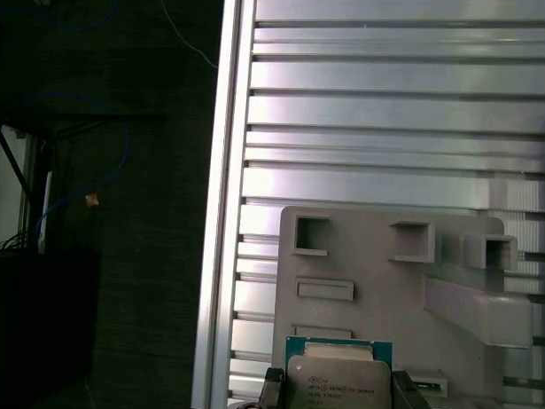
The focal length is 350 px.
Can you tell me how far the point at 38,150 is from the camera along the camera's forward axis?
48.79 inches

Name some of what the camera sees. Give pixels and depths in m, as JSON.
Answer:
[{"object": "cpu", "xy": [337, 389], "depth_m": 0.150}]

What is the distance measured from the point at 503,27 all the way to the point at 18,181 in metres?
1.399

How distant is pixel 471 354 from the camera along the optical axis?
340mm

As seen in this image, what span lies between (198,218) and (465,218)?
0.994m

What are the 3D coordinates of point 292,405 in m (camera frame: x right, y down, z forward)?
(0.009, 0.087, 0.150)

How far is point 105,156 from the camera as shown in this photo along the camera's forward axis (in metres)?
1.274

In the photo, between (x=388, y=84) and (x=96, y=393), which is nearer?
(x=388, y=84)

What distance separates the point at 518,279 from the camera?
1.127 ft

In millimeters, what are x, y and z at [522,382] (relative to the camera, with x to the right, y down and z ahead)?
(241, 172, 330)

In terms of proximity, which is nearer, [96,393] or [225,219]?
[225,219]

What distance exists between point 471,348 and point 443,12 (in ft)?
1.140

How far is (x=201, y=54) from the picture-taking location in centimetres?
128.5

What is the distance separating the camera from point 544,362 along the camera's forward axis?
33.3 centimetres

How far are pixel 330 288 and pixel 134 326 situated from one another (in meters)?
1.078

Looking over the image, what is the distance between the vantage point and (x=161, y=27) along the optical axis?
1305 millimetres

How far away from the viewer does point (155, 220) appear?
1.243 meters
